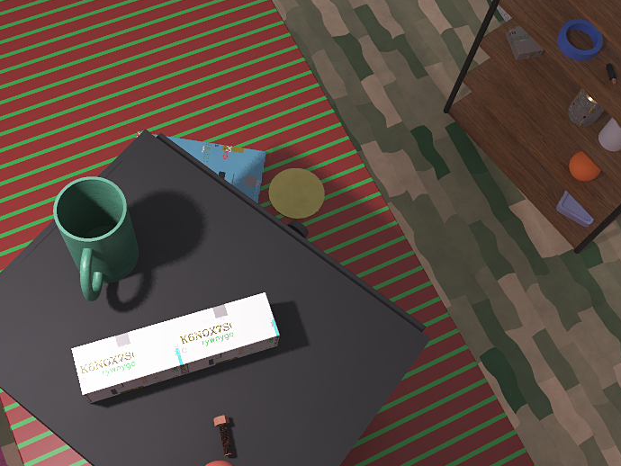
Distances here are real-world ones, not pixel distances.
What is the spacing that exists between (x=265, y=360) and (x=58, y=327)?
20.9cm

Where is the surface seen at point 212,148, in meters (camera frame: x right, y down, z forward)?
(-0.155, -0.134, 1.302)

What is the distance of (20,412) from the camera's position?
112.9 cm

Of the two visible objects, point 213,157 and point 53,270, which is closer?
point 53,270

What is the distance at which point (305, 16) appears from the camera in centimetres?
251.6

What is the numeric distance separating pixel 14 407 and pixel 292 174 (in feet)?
1.765

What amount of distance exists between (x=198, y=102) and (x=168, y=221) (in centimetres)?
52.1

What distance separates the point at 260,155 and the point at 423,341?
55.2 cm

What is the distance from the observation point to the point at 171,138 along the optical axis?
51.28 inches

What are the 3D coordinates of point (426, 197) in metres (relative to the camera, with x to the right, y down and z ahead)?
(0.326, -0.100, 2.305)

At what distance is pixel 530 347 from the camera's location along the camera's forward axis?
2.156m

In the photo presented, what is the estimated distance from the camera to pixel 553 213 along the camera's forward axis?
230.6cm

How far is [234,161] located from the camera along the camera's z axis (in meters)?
1.296

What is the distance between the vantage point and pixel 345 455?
793 millimetres

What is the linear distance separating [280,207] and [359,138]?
1.119 meters

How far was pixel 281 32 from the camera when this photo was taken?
4.665 feet

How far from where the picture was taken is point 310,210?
128.7 centimetres

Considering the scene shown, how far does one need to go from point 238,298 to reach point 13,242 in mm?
533

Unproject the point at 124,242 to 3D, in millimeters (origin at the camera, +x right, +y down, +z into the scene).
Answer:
(-178, 9, 782)
